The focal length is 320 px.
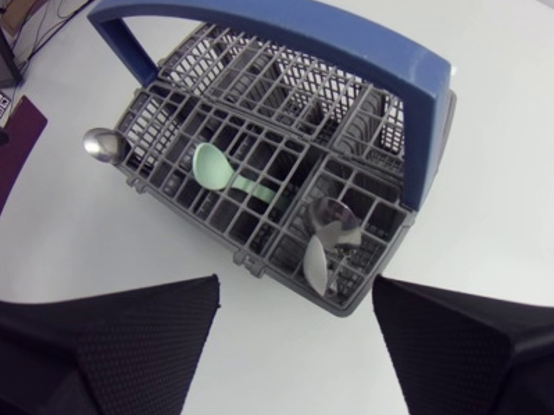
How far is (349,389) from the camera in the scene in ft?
0.764

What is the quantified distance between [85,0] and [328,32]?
0.974 meters

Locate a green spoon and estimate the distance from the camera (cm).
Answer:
[218,171], 17.6 cm

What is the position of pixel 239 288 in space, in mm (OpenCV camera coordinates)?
(-35, 74, 285)

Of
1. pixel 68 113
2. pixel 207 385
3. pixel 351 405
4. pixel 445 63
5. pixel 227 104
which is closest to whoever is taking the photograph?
pixel 445 63

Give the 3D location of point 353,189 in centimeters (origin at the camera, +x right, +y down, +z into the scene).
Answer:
(4.0, -0.9, 16.1)

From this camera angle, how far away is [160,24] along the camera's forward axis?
0.456 metres

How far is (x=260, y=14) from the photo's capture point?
3.38 inches

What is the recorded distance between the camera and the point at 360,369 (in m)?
0.236

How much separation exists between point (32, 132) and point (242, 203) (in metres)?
0.581

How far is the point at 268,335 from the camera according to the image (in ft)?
0.870

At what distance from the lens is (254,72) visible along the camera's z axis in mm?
212

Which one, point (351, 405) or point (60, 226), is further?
point (60, 226)

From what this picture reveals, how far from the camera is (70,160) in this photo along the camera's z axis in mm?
411

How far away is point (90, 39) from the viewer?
527mm

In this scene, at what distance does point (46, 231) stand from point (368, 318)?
0.451 m

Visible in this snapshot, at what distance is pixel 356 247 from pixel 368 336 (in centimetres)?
13.7

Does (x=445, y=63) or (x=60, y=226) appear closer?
(x=445, y=63)
